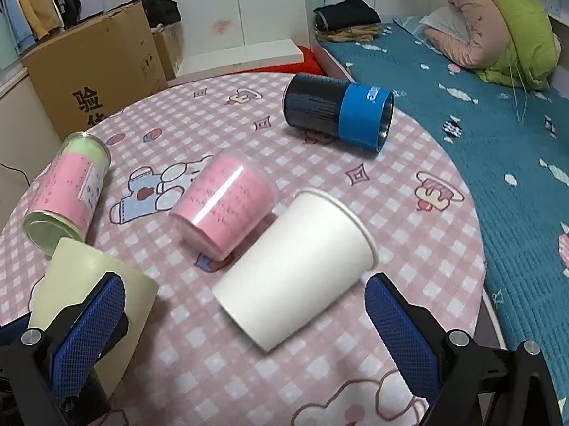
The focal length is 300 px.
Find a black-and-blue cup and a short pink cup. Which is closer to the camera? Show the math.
Black-and-blue cup: at (340, 114), depth ≈ 27.5 cm
Short pink cup: at (224, 206), depth ≈ 21.1 cm
Compare the depths: 21.1 < 27.5
Closer: short pink cup
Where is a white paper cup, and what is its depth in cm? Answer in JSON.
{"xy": [297, 274], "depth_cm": 16.0}
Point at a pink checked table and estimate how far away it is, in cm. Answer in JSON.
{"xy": [413, 216], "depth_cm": 23.0}
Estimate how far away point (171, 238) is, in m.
0.263
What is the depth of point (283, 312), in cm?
15.7
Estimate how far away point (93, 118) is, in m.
1.056
